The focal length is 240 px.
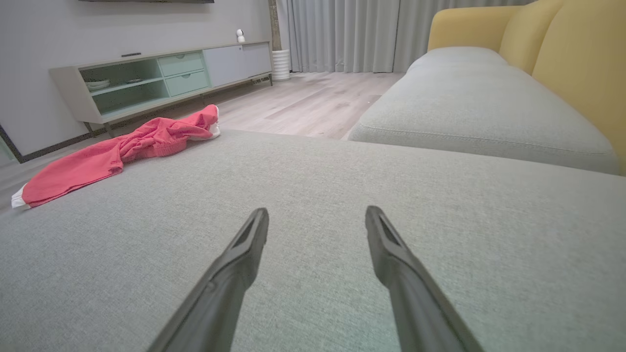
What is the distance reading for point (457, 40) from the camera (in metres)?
2.261

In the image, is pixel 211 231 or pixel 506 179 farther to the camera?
pixel 506 179

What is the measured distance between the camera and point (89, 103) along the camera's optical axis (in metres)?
1.537

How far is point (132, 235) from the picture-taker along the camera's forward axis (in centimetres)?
25.2

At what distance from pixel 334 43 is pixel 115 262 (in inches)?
160.72

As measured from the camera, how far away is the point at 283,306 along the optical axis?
0.172 metres

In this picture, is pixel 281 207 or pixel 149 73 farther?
pixel 149 73

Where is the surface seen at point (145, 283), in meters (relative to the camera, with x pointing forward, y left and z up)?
(0.203, 0.144, -0.075)

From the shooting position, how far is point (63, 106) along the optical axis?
1.577 meters

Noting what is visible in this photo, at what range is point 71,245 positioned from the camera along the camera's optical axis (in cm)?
25.4

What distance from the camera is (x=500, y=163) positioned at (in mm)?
328

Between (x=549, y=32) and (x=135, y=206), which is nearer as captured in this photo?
(x=135, y=206)

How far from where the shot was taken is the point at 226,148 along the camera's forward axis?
0.432 metres

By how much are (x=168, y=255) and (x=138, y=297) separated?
0.135 ft

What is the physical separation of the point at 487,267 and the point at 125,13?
2654mm

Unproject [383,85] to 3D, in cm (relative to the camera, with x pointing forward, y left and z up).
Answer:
(266.9, -77.5, 122.3)

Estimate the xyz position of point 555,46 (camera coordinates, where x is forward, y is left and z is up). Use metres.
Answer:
(0.929, -0.997, 0.614)

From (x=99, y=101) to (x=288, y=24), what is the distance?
297.8cm

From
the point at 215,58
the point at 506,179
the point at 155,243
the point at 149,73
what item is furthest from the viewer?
the point at 215,58

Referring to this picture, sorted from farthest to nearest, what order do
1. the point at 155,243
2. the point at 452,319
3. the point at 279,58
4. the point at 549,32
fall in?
the point at 279,58 → the point at 549,32 → the point at 155,243 → the point at 452,319

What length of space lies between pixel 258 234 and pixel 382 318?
11.3 cm

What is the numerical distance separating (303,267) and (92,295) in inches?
7.35

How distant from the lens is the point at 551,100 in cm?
63.2
